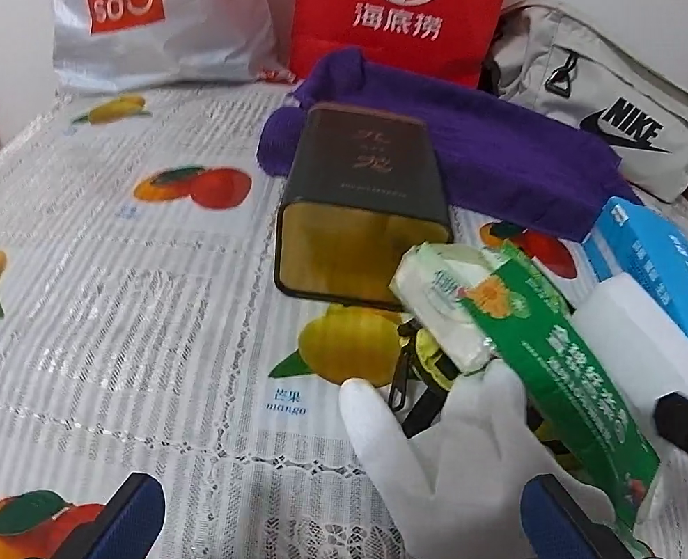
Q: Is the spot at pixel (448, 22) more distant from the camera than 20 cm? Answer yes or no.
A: Yes
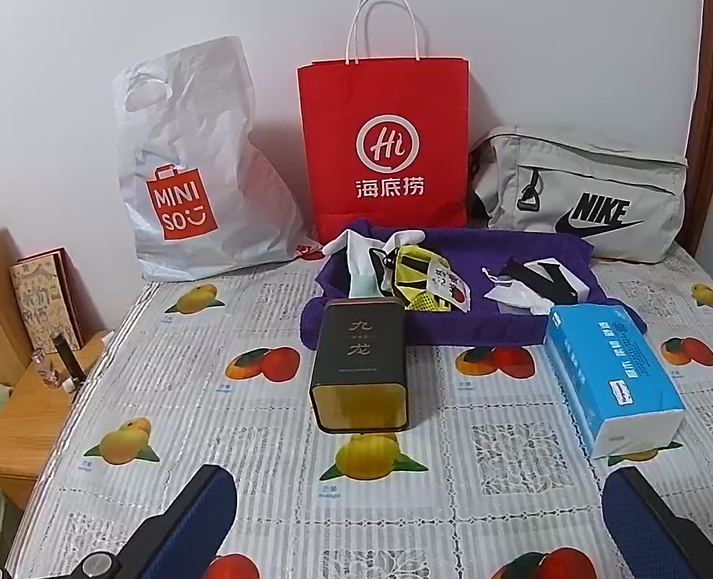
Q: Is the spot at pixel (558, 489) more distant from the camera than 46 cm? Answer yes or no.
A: No
